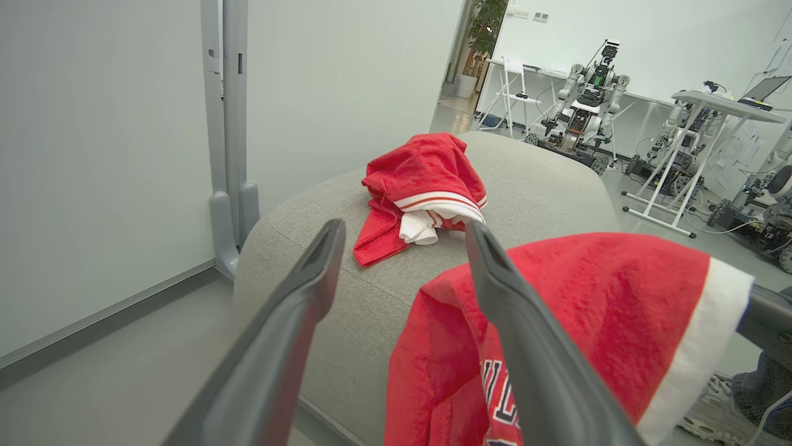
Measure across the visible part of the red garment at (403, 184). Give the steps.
Physical size: about 13.3 cm
Edge pixels: (390, 151), (428, 244)
Size in the image = sqrt((428 - 390)^2 + (244 - 151)^2) = 100 px
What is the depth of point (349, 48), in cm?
76.4
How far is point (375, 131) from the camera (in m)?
1.027
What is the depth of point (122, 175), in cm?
44.5
